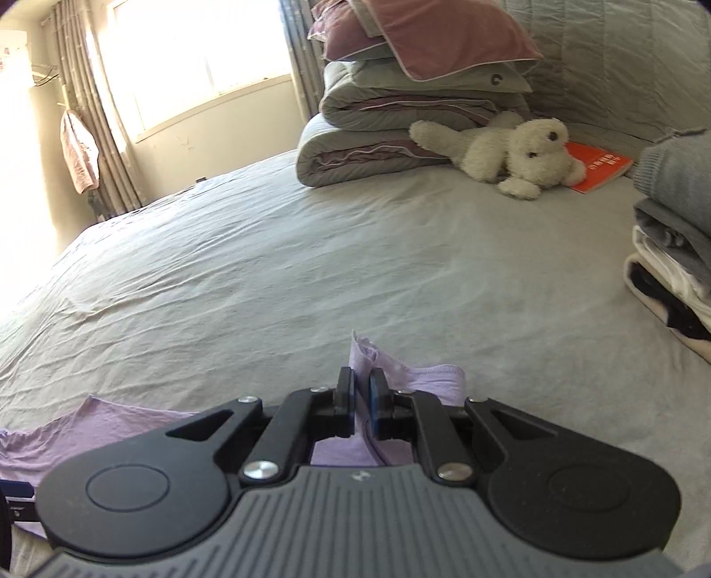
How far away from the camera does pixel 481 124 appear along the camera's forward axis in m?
0.68

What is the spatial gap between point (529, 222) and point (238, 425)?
43.9cm

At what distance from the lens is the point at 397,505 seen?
4.8 cm

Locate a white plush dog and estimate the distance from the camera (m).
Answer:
[511,156], 0.494 m

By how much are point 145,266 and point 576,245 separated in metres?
0.81

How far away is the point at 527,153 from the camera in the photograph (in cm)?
46.2

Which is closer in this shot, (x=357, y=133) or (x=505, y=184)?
(x=505, y=184)

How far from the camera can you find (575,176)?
450 mm

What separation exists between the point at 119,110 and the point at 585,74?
117.08 inches

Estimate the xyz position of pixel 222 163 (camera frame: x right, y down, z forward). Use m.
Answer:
(-1.080, -1.040, 2.314)

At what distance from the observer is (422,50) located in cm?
46.7

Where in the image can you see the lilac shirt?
(400, 374)

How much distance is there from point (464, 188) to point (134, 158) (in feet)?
8.91

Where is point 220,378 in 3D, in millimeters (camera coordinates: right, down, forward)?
(-135, 82, 297)

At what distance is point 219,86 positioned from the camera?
6.784 ft

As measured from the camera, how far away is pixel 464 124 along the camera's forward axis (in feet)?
2.21

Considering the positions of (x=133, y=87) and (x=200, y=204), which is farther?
(x=133, y=87)

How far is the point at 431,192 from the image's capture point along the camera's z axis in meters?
0.56

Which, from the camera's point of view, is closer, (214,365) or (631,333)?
(631,333)

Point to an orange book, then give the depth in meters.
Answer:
(600, 169), 0.449 meters
